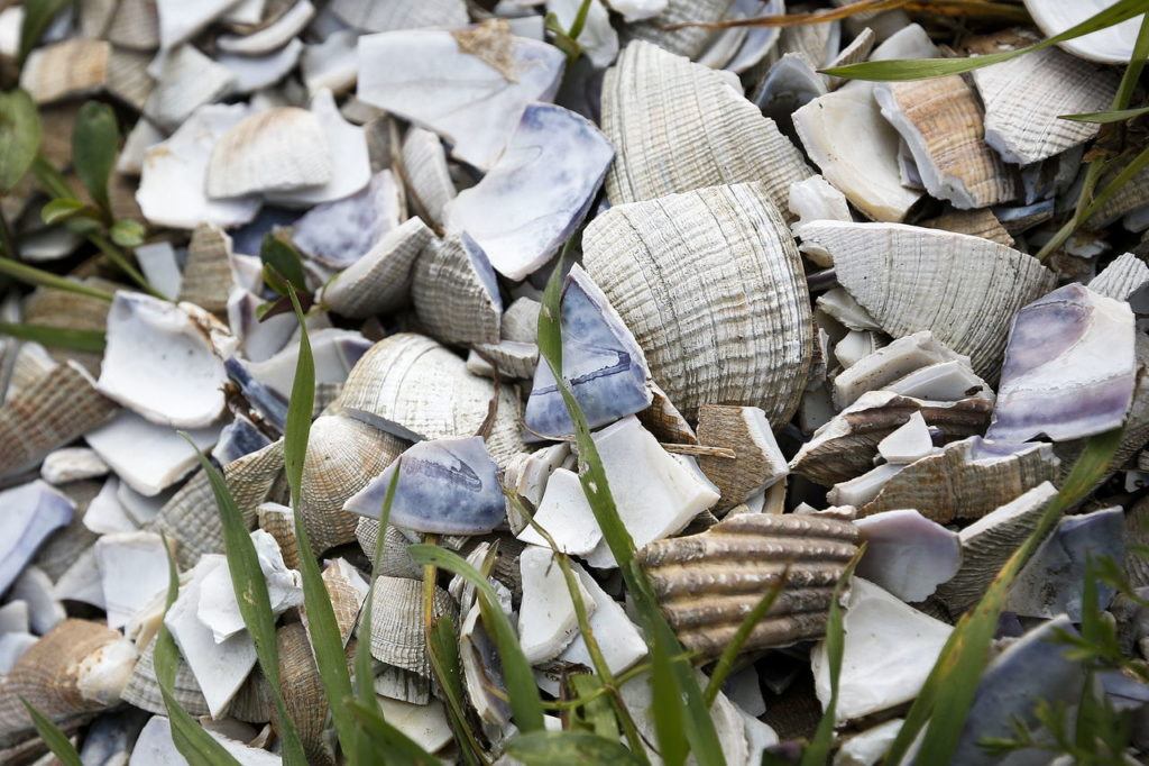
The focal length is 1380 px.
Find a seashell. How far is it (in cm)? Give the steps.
Position in the image: (949, 276)
Opposite edges: (802, 237), (1025, 303)
Span in pixels = √((1025 − 802)² + (303 − 237)²) = 233 px
Physical span ≈ 3.9 cm
Distance from the camera = focal length × physical span / span in pixels = 1380 × 3.9 / 233 = 23.1 cm
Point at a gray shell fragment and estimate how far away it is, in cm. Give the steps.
Position in the image: (589, 365)
Opposite edges: (572, 432), (601, 291)
Span in pixels = √((601 − 572)² + (432 − 291)²) = 144 px
Physical span ≈ 2.4 cm
Distance from the camera = focal length × physical span / span in pixels = 1380 × 2.4 / 144 = 23.0 cm
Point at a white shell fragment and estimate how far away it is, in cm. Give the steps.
Position in the image: (460, 84)
Opposite edges: (361, 73), (554, 93)
Span in pixels = √((554 − 361)² + (93 − 73)²) = 194 px
Physical span ≈ 3.9 cm
Distance from the camera = focal length × physical span / span in pixels = 1380 × 3.9 / 194 = 27.7 cm
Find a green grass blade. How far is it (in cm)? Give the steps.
Position in the image: (308, 563)
Opposite edges: (287, 290), (346, 753)
Span in pixels = √((346 − 287)² + (753 − 290)²) = 467 px
Physical span ≈ 7.1 cm
Distance from the camera = focal length × physical span / span in pixels = 1380 × 7.1 / 467 = 21.0 cm
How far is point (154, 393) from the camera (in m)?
0.270
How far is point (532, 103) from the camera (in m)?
0.266
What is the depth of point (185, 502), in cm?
25.8
